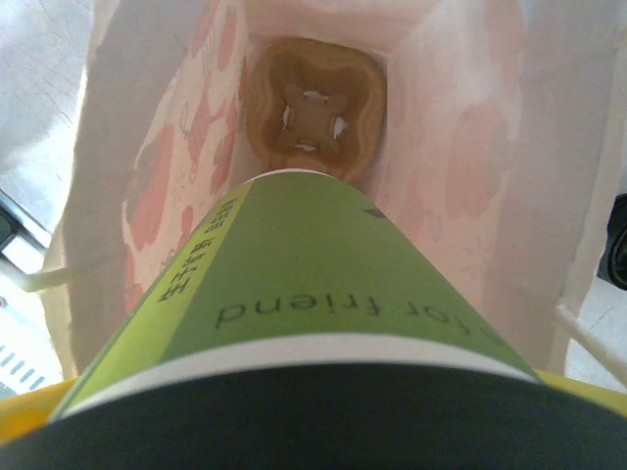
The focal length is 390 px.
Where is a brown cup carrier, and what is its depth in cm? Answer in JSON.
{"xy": [316, 93], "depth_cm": 33.9}
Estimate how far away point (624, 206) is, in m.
0.346
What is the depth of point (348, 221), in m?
0.084
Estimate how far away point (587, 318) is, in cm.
39.9
